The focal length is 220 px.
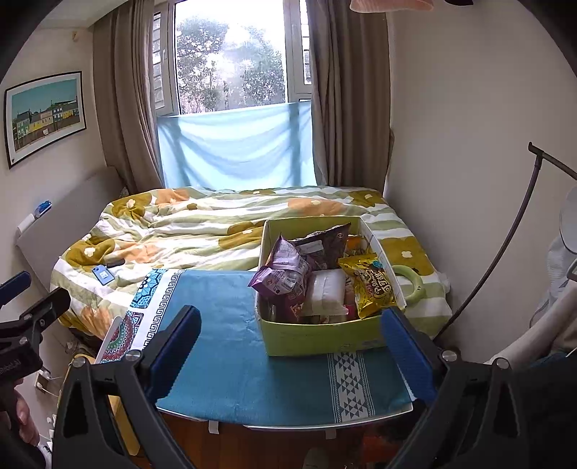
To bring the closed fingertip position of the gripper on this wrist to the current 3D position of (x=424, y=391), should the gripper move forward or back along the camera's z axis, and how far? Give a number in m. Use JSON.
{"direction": "back", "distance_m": 0.068}

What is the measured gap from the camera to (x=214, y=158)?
1.515 meters

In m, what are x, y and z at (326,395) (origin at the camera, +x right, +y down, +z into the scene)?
(0.064, 0.253, 0.310)

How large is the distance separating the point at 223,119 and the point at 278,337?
155.1cm

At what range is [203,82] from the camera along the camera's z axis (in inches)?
48.38

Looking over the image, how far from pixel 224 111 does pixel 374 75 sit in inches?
44.07

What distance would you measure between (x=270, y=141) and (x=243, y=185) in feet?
1.321

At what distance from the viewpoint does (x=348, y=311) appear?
1.093 feet

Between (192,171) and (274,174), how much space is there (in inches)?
25.77

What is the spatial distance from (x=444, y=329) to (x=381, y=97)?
1.505 metres

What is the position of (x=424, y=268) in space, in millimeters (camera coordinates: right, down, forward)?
(535, 87, 749)

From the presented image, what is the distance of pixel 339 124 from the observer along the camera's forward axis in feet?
4.278

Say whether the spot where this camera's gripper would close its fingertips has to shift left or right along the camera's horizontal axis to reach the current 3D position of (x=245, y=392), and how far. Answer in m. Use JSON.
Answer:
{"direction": "left", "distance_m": 0.078}

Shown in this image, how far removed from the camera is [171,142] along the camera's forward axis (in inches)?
55.14

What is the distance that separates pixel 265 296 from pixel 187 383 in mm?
239

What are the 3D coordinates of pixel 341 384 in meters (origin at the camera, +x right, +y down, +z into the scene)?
(0.092, 0.241, 0.324)

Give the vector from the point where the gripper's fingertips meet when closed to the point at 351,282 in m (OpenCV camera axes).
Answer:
(0.109, 0.027, 0.247)

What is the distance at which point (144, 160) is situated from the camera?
127.2 centimetres

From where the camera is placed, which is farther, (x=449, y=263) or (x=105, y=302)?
(x=449, y=263)

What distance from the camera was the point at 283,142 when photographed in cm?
149.2

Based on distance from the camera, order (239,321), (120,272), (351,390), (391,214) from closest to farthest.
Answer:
1. (351,390)
2. (239,321)
3. (120,272)
4. (391,214)

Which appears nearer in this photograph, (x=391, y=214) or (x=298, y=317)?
(x=298, y=317)

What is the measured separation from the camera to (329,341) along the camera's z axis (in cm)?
33.0

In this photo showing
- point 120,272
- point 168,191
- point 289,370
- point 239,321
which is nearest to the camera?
point 289,370

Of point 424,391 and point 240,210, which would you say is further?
point 240,210

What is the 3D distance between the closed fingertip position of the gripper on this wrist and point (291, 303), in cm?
21.7

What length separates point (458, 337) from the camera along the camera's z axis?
67.1 centimetres
